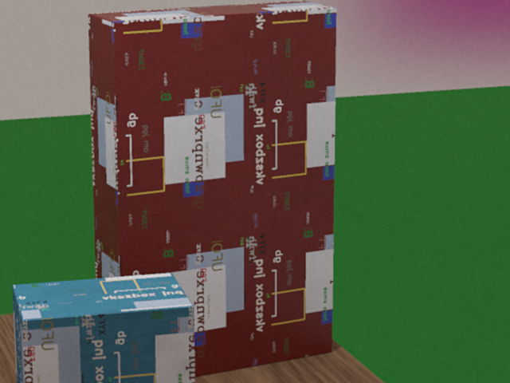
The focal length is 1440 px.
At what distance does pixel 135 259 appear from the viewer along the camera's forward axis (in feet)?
3.556

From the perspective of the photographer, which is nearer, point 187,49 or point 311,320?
point 187,49

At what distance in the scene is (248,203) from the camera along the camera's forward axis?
3.664 ft

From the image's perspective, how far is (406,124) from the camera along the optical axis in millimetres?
5388

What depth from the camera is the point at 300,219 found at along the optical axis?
44.92 inches

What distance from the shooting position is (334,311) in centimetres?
333.4

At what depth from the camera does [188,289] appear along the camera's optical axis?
3.642 ft

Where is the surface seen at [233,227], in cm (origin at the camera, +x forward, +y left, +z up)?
(111.6, 1.6, -2.8)

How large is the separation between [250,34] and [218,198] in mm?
127

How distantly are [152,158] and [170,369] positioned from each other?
280 millimetres

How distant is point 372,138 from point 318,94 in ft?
13.296

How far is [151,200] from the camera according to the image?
1.079 meters

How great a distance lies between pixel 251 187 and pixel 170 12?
0.148 m

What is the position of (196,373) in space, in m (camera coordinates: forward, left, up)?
(1.130, 0.046, -0.142)

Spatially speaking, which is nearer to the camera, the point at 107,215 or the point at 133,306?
the point at 133,306

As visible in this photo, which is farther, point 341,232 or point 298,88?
point 341,232

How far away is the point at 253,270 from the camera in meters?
1.132
